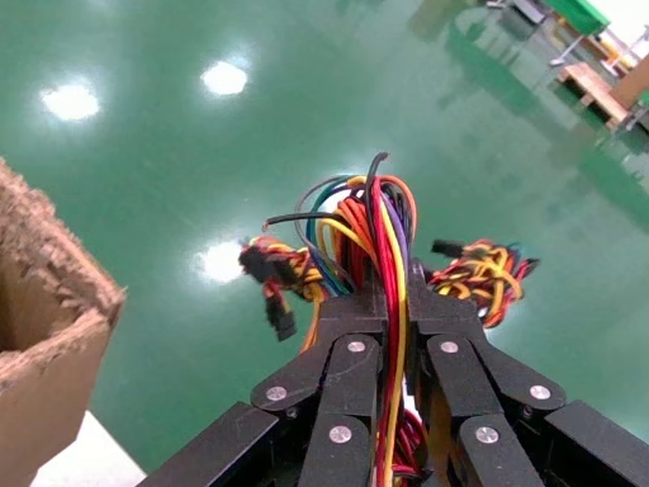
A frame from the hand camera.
camera range to pixel (611, 84) (inches): 199.6
depth at pixel (119, 474) (inches): 19.7
dist pixel (70, 458) to pixel (99, 474) (inches): 1.1
camera proximity pixel (27, 396) vs pixel (99, 474): pixel (27, 396)
greater camera distance (pixel (14, 463), pixel (519, 17)): pixel (519, 17)
pixel (70, 458) camera distance (inches): 19.3
